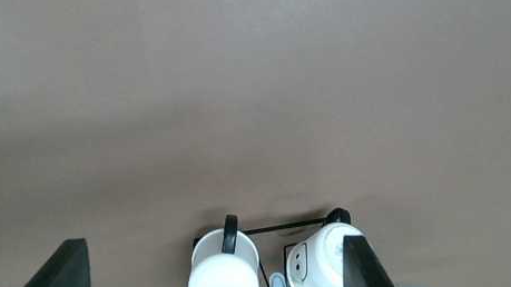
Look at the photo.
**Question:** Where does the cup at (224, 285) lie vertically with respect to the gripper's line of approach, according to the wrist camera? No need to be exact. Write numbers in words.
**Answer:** Down by twenty-two centimetres

